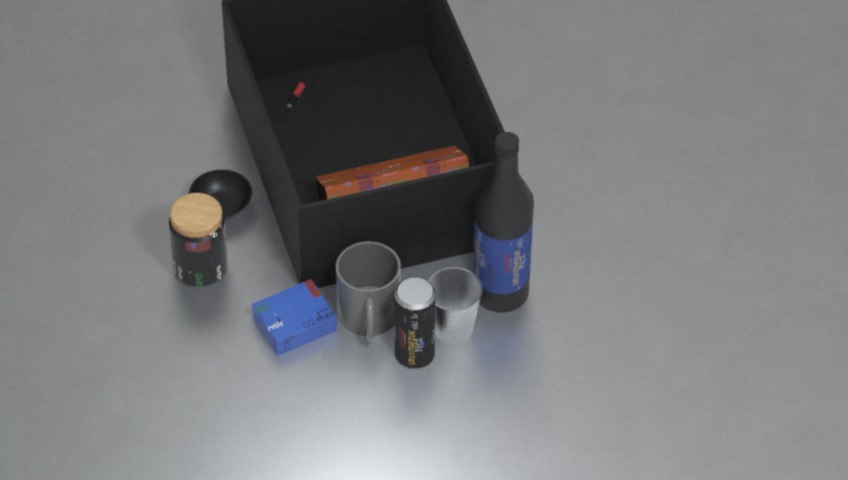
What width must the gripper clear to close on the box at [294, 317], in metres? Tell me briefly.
That'd be about 0.09 m.

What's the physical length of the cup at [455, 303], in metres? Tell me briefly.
Estimated 0.10 m.

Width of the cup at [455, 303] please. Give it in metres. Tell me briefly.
I'd put it at 0.06 m.

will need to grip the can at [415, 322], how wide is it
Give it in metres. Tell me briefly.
Close to 0.05 m.

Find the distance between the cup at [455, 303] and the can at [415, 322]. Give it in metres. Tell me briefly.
About 0.14 m, straight-line.

